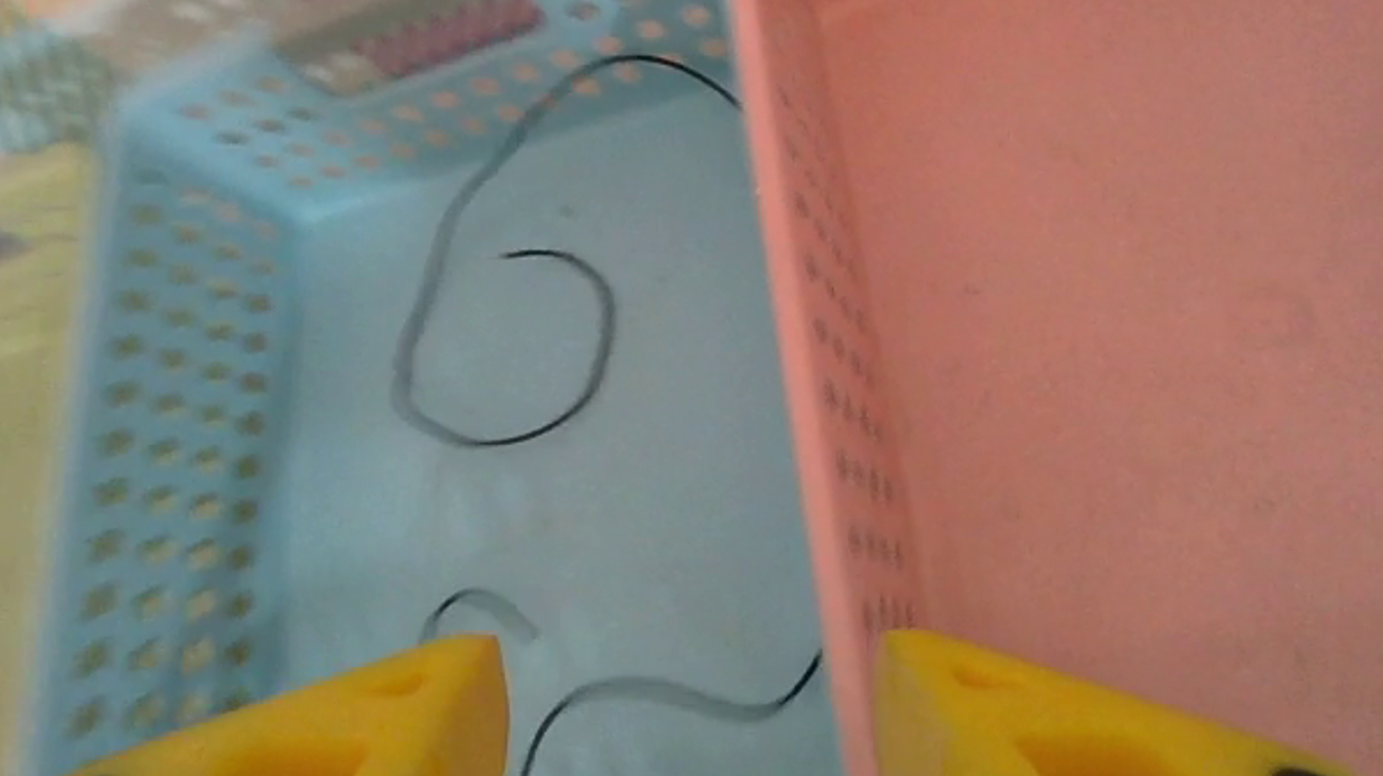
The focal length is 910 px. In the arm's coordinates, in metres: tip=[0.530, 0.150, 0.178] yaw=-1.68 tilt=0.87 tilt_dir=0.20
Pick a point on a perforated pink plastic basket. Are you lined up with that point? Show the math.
Perforated pink plastic basket: at (1083, 42)
Going straight down, the gripper lands at: (832, 677)
Gap right in the picture ≈ 0.069 m
Gap up in the picture ≈ 0.170 m
Picture right, in the arm's axes = (cos(yaw), sin(yaw)) = (cos(-1.68), sin(-1.68)) = (-0.109, -0.994)
Picture up, in the arm's axes = (-sin(yaw), cos(yaw)) = (0.994, -0.109)
Move = gap right × picture right + gap up × picture up = 0.069 × (-0.109, -0.994) + 0.170 × (0.994, -0.109) = (0.161, -0.087) m
New position = tip + move = (0.530, 0.150) + (0.161, -0.087) = (0.691, 0.063) m
Length of the move = √(0.161² + (-0.087)²) = 0.183 m
Lined up (within 0.02 m)? 0.183 ≥ 0.02, so no
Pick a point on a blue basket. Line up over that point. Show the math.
Blue basket: at (262, 536)
Going straight down, the gripper lands at: (832, 677)
Gap right in the picture ≈ -0.203 m
Gap up in the picture ≈ 0.045 m
Picture right, in the arm's axes = (cos(yaw), sin(yaw)) = (cos(-1.68), sin(-1.68)) = (-0.109, -0.994)
Picture up, in the arm's axes = (-sin(yaw), cos(yaw)) = (0.994, -0.109)
Move = gap right × picture right + gap up × picture up = -0.203 × (-0.109, -0.994) + 0.045 × (0.994, -0.109) = (0.067, 0.197) m
New position = tip + move = (0.530, 0.150) + (0.067, 0.197) = (0.597, 0.347) m
Length of the move = √(0.067² + 0.197²) = 0.208 m
Lined up before moving (within 0.02 m)? 0.208 ≥ 0.02, so no
